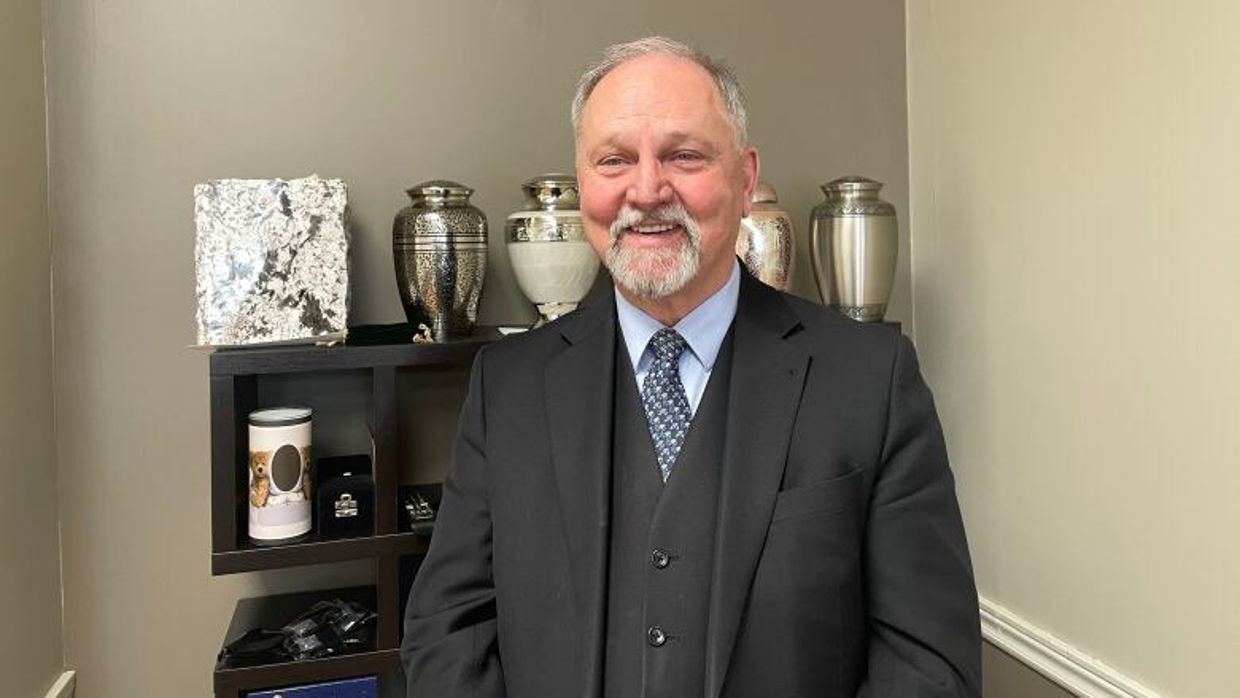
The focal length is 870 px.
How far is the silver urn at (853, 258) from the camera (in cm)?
176.8
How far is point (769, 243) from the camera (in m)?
1.722
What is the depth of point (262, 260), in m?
1.494
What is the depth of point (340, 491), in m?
1.552
